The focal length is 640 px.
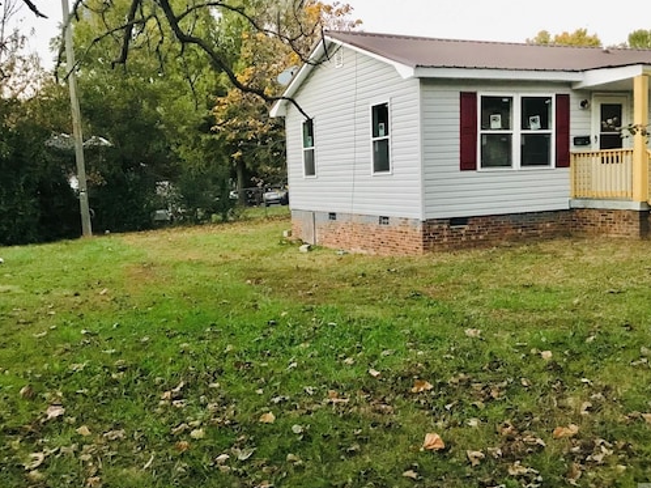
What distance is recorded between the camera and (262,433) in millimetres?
3928

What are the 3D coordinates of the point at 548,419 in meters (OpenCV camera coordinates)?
(1.36, 1.07, 3.83)

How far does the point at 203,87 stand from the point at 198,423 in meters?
27.9

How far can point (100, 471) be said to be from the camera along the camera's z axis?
3576 mm

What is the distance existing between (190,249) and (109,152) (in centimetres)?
862

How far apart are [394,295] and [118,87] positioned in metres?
17.3

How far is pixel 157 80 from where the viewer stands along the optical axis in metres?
23.7

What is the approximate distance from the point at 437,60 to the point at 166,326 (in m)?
7.20

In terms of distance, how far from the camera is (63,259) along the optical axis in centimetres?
1321

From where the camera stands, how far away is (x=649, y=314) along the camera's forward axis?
5.84m

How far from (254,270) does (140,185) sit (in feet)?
41.9

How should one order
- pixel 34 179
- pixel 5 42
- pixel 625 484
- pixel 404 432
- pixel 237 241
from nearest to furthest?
pixel 625 484 < pixel 404 432 < pixel 5 42 < pixel 237 241 < pixel 34 179

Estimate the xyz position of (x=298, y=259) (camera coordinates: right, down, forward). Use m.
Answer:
(-0.50, 0.30, 12.05)

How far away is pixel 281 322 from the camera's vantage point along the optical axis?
656cm

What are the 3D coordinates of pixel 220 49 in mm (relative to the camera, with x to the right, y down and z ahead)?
(-5061, -9400, 31104)

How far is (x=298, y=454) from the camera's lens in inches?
143

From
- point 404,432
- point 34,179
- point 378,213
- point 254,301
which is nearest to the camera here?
point 404,432

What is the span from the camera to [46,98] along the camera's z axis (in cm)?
1955

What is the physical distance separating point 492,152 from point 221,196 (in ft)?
41.8

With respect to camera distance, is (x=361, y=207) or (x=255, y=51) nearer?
(x=361, y=207)

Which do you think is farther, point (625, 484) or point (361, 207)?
point (361, 207)

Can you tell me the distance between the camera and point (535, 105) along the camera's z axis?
464 inches

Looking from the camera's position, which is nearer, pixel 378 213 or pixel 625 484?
pixel 625 484
